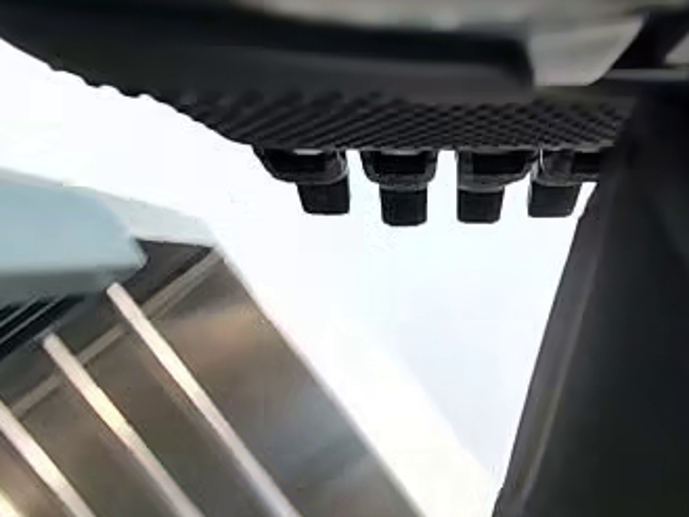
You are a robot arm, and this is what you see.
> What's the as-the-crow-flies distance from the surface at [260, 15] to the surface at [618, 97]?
2.9cm
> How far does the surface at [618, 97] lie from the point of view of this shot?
5.1cm
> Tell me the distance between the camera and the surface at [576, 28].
4.5cm
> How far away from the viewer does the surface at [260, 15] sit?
4.8cm
